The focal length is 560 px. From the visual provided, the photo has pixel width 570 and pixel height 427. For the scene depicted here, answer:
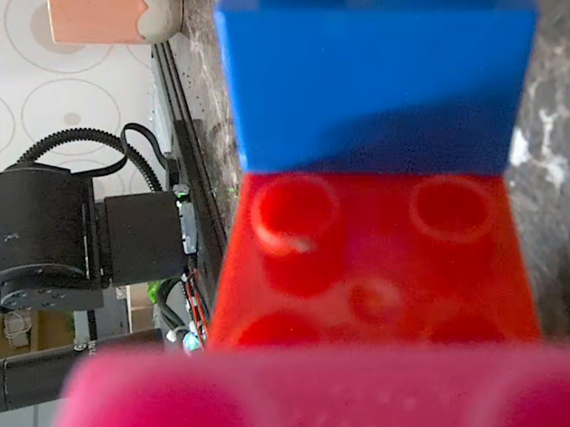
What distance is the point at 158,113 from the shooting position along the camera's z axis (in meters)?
0.650

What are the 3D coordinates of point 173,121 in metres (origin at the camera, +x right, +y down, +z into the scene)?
(-0.091, -0.075, 0.507)

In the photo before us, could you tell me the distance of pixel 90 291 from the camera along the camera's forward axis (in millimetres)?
425

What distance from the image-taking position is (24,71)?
67.3 centimetres

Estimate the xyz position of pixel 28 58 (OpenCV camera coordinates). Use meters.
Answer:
(-0.271, -0.160, 0.662)

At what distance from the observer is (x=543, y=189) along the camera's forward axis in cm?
10.0

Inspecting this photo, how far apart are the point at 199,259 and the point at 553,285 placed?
35.1 centimetres

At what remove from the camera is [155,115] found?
68.5 cm

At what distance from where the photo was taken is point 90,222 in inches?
16.98

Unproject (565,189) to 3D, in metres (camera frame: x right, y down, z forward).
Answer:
(0.051, -0.004, 0.094)

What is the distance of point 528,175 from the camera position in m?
0.103

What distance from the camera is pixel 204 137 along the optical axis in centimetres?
43.3

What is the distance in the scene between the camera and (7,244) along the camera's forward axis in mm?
390
